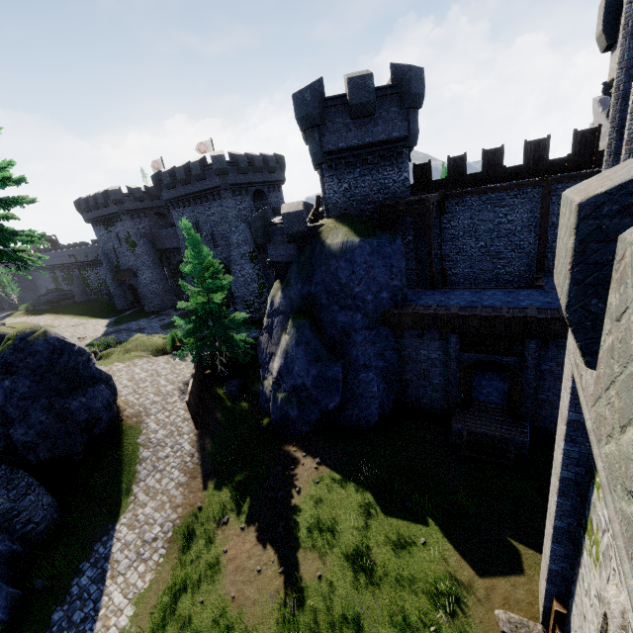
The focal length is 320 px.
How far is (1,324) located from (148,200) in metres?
29.3

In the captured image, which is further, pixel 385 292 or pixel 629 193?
pixel 385 292

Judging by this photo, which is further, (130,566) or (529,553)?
(130,566)

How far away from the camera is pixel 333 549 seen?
37.3 feet

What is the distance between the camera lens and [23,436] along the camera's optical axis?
513 inches

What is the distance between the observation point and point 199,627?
1004cm

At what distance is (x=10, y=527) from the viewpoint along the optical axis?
43.1 ft

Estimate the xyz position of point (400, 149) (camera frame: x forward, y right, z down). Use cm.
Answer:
(1783, 471, -939)

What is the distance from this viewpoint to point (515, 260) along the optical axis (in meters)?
18.6

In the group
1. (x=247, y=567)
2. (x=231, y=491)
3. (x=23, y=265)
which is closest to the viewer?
(x=247, y=567)

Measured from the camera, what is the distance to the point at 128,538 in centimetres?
1315

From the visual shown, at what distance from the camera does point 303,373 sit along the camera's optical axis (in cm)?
1709

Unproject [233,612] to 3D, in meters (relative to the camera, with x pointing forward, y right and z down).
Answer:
(10.26, -2.68, 9.60)

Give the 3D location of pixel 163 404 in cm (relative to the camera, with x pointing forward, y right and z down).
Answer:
(1944, -938, 538)

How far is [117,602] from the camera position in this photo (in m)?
11.1

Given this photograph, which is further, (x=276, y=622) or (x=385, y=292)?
(x=385, y=292)

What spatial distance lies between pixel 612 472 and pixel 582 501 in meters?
7.39

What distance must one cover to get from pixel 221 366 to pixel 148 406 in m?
5.27

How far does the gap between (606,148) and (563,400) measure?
40.9 feet

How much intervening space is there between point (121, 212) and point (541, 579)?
51.7m

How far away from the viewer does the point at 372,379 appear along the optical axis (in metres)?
16.8

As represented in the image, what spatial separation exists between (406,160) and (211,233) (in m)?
24.8

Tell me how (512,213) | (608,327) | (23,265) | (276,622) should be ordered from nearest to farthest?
(608,327) < (276,622) < (23,265) < (512,213)
